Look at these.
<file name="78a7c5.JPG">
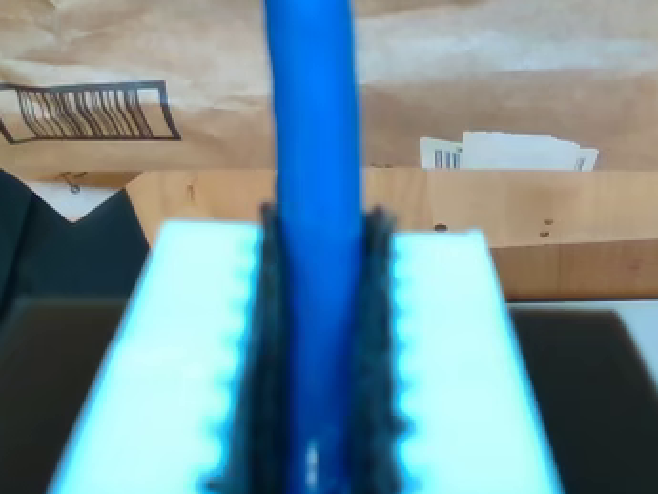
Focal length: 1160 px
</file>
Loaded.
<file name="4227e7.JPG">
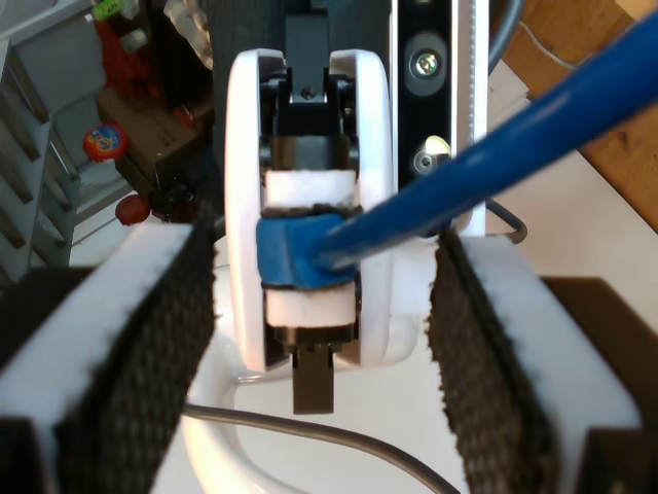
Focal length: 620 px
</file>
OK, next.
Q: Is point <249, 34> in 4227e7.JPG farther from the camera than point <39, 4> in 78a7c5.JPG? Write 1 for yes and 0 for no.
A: 1
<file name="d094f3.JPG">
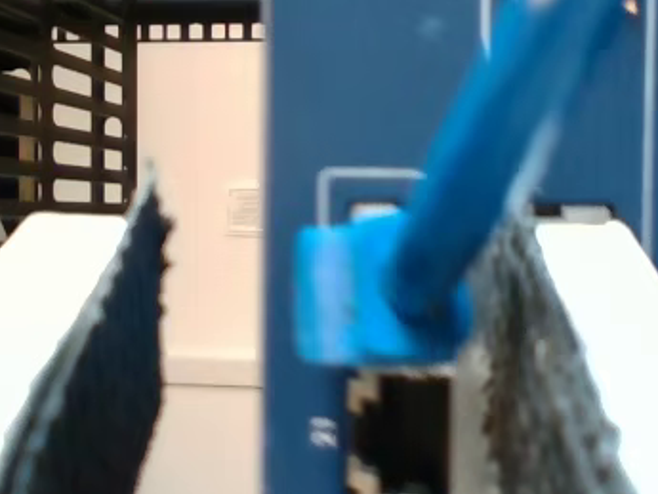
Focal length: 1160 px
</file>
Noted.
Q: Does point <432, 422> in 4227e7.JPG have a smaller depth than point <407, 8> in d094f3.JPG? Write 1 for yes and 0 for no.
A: 0
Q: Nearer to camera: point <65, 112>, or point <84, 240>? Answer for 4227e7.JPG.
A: point <65, 112>
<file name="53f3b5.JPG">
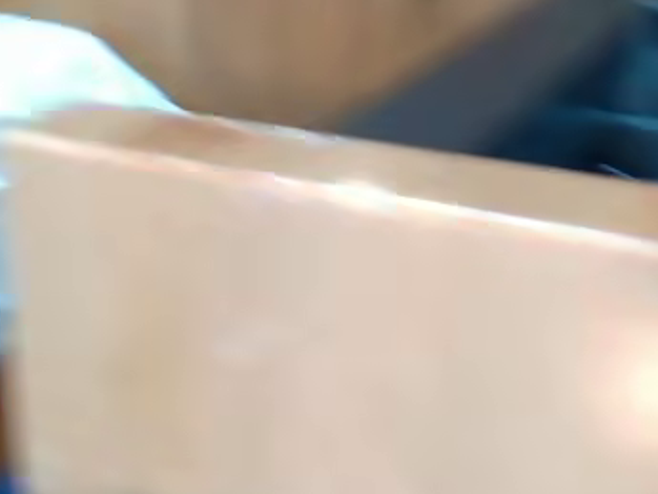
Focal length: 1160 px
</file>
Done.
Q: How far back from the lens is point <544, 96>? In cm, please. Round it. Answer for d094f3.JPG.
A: 7 cm
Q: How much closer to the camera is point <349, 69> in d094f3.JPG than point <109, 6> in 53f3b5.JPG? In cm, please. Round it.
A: 45 cm
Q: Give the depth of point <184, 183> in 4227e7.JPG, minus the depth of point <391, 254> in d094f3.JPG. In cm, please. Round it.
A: 384 cm
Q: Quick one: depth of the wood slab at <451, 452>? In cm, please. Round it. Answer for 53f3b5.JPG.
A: 24 cm
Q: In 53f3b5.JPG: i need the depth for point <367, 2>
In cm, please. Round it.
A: 50 cm
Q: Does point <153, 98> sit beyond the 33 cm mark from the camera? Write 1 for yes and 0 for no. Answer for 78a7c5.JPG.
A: 1
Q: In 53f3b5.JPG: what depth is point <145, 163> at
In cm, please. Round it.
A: 24 cm
